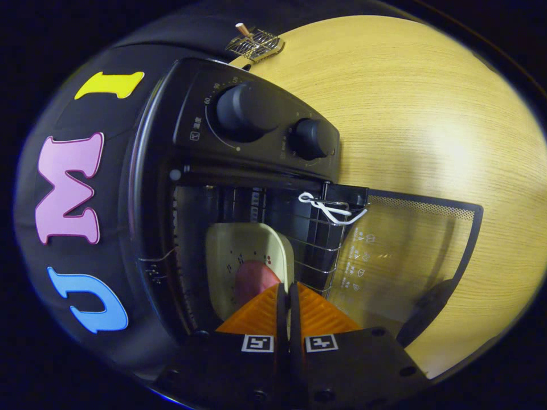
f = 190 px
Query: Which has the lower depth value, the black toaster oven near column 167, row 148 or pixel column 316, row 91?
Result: the black toaster oven near column 167, row 148
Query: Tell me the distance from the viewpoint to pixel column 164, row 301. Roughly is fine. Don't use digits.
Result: nine centimetres
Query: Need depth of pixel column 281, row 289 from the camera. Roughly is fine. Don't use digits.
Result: thirteen centimetres
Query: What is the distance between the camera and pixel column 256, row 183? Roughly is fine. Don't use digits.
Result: twelve centimetres
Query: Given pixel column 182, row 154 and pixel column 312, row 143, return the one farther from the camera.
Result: pixel column 312, row 143
